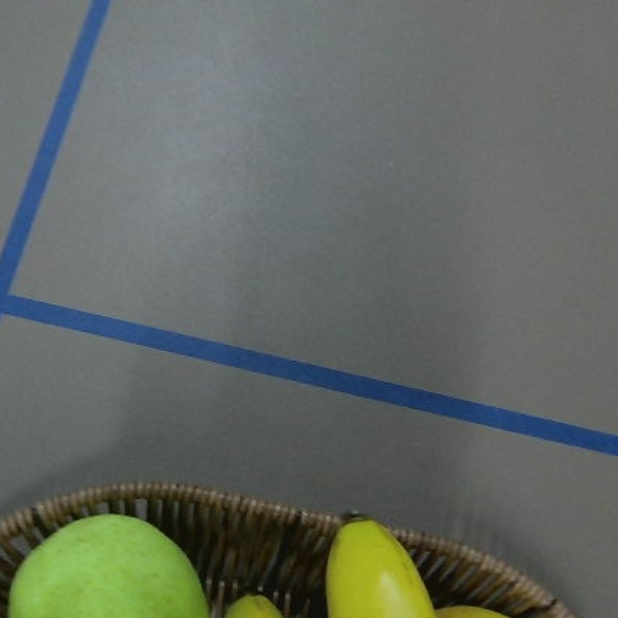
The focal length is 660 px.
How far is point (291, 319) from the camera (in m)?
0.328
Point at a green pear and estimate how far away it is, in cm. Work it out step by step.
Location: (109, 611)
Edge pixels: (9, 602), (206, 602)
Size in pixels = 206 - 9 = 197 px
Actual size ≈ 6.8 cm
Distance = focal length × actual size / size in pixels = 660 × 6.8 / 197 = 22.8 cm
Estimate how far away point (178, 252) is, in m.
0.333
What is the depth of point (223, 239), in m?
0.337
